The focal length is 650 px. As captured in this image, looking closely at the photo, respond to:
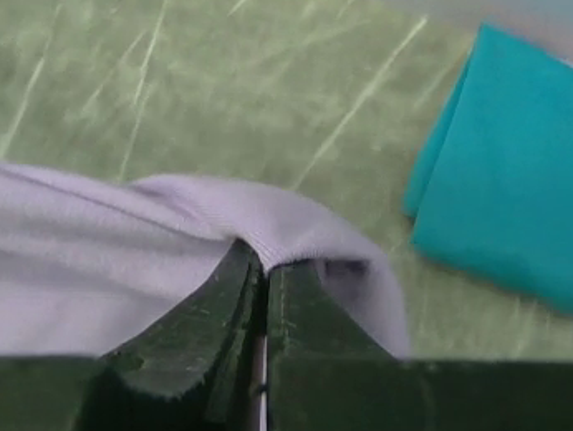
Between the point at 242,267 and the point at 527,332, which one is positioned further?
the point at 527,332

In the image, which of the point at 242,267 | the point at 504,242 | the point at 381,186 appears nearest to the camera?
the point at 242,267

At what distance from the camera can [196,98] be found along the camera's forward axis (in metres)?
0.58

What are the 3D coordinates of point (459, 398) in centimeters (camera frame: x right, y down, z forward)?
(0.9, 0.9, 3.3)

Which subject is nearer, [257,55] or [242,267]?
[242,267]

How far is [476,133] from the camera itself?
52.2 centimetres

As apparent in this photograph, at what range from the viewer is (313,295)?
10.3 cm

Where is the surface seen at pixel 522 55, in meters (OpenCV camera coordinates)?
(0.198, -0.134, 0.534)

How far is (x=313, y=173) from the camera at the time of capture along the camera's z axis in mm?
560

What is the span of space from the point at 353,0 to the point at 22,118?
32.1cm

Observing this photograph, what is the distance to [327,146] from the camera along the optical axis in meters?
0.56

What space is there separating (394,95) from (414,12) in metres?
0.09

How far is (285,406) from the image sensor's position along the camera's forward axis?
0.03m

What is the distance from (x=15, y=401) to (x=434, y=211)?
494 millimetres

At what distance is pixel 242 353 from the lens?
0.08 metres

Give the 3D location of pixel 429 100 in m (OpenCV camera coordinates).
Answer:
(0.127, -0.102, 0.569)

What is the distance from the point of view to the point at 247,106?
1.889 ft

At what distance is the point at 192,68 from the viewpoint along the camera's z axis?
0.58m

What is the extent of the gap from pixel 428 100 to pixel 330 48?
10.0 cm

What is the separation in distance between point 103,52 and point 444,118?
12.37 inches

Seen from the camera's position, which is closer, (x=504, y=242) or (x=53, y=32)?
(x=504, y=242)

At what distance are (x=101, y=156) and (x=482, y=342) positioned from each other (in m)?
0.36

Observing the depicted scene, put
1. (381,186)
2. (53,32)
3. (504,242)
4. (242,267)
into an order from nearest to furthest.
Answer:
(242,267)
(504,242)
(381,186)
(53,32)
